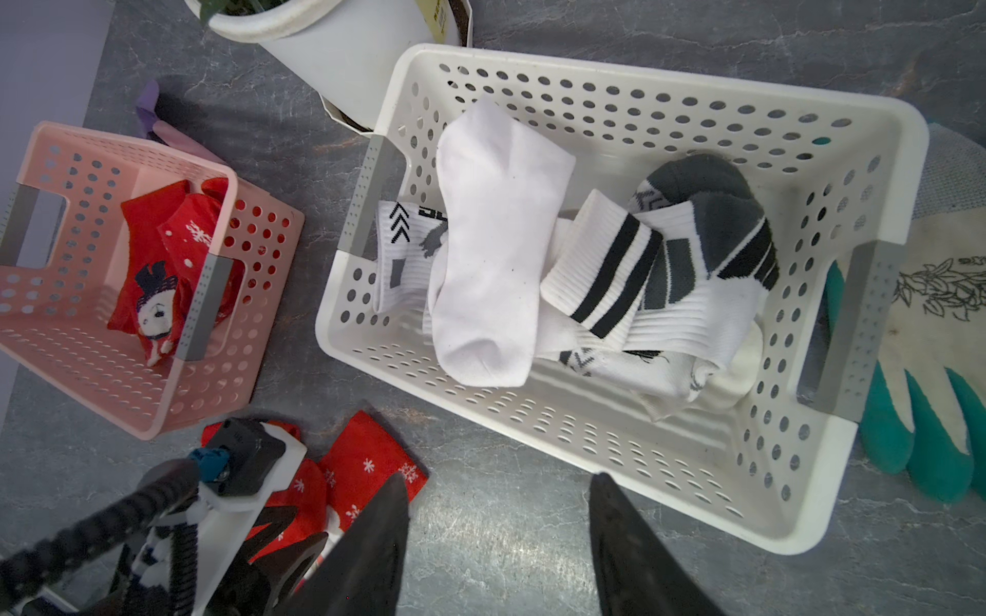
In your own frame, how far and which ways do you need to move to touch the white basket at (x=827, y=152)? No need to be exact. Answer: 189 millimetres right, 70 millimetres up, 152 millimetres forward
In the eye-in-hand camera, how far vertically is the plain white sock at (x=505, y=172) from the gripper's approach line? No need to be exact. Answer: 57 millimetres up
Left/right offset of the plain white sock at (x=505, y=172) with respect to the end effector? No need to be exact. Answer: 4 millimetres right
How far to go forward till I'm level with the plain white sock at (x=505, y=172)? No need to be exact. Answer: 173 millimetres
